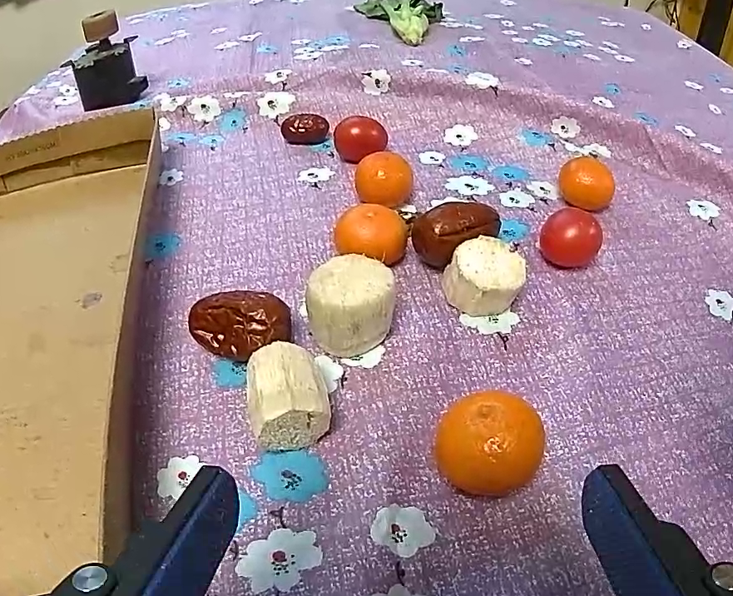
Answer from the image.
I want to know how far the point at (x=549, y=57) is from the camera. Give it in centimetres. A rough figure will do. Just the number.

47

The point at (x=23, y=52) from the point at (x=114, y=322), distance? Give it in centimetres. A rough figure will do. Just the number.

153

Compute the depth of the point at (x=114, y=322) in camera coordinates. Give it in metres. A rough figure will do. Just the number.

0.22

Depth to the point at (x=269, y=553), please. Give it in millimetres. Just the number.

148

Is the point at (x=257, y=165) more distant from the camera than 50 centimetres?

No.

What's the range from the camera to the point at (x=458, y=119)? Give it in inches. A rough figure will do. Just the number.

14

